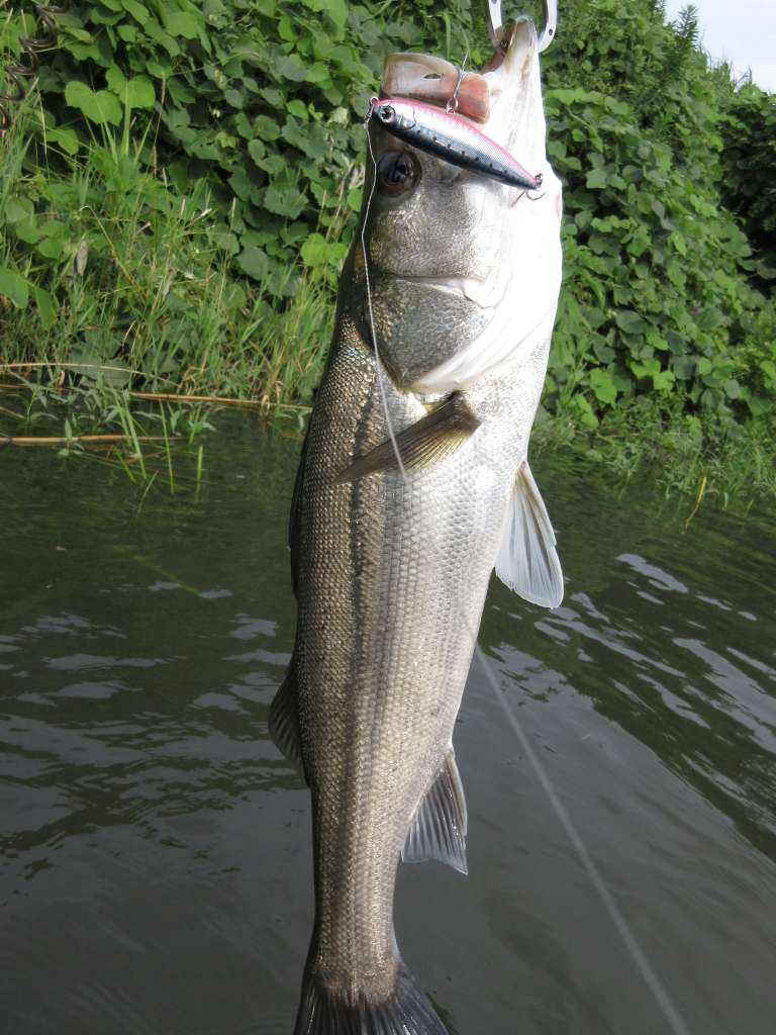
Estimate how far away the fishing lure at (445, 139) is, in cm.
56.5
